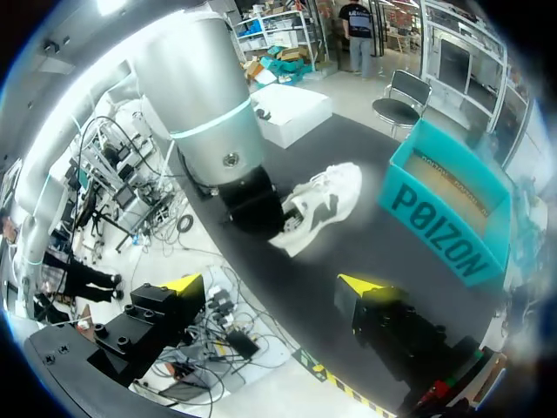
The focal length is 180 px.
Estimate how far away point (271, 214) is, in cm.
24.8
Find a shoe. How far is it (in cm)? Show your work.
Position in the image: (322, 205)
Edge pixels: (299, 184), (329, 224)
Apparent span = sqrt((329 - 299)^2 + (224 - 184)^2) = 50 px
Real span: about 11.5 cm
Distance = focal length * real span / apparent span = 180 * 11.5 / 50 = 41.4 cm
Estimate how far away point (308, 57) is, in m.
2.48
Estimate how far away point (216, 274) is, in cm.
120.0
